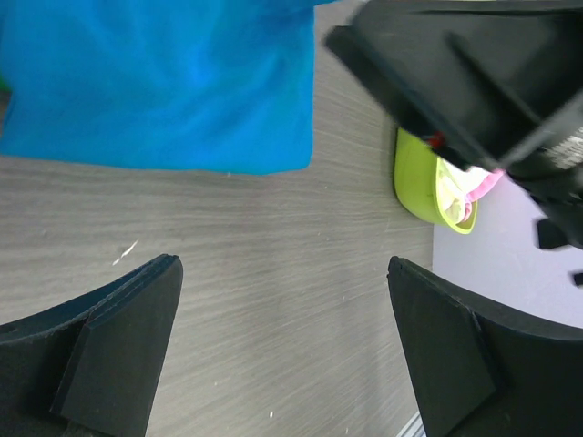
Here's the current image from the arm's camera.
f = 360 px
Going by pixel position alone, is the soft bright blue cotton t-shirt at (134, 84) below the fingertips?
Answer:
No.
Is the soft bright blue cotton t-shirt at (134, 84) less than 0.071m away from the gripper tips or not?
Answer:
No.
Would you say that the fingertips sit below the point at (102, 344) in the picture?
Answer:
No.
